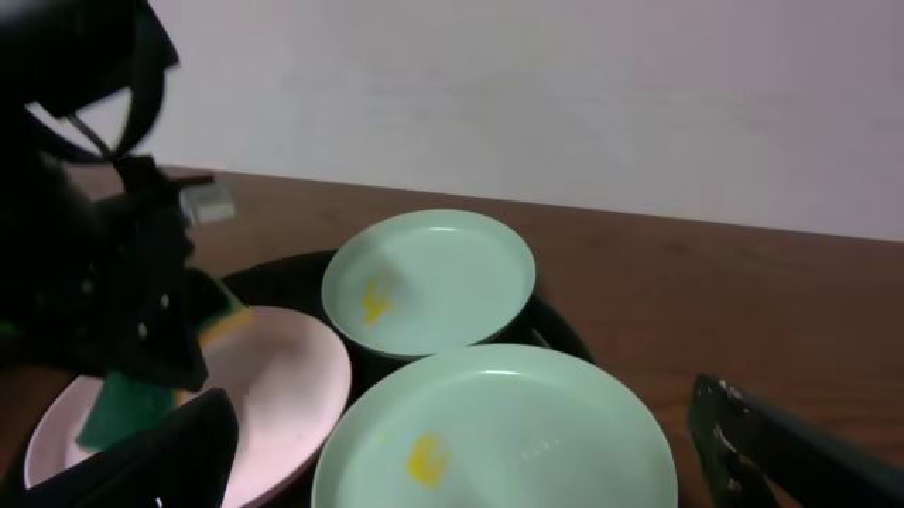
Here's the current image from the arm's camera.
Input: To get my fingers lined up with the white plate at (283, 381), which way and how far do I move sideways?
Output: 120 millimeters to the left
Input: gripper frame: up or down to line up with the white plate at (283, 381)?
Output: down
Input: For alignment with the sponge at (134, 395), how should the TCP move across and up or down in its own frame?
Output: 151 millimeters to the left / 82 millimeters down
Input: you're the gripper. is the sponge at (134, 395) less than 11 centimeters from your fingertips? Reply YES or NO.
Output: NO
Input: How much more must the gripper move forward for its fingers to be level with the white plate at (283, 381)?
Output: 187 millimeters
